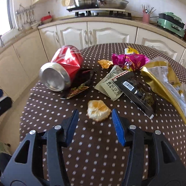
<question>What distance separates the orange peel at pixel (98, 110) from the dotted tablecloth at pixel (94, 150)?</question>
<answer>5.8 centimeters</answer>
<question>Find the distance between the spot at pixel (83, 146) and the camera.</question>
<answer>10.2 centimeters</answer>
<question>Any idea how far the spot at pixel (107, 16) is from the dented red can at pixel (62, 69)?</question>
<answer>67.9 centimeters</answer>
<question>Is the dotted tablecloth at pixel (94, 150) or the orange peel at pixel (98, 110) the nearer one?</question>
<answer>the dotted tablecloth</answer>
<question>Is the spot at pixel (73, 105) more in the foreground than the spot at pixel (91, 50)? Answer yes or no.</question>
<answer>yes</answer>
<question>depth from camera for the dented red can at pixel (62, 69)</question>
<answer>12.5 centimeters</answer>
<question>Is it the spot at pixel (107, 16) or the spot at pixel (168, 86) that's farther from the camera?</question>
<answer>the spot at pixel (107, 16)</answer>
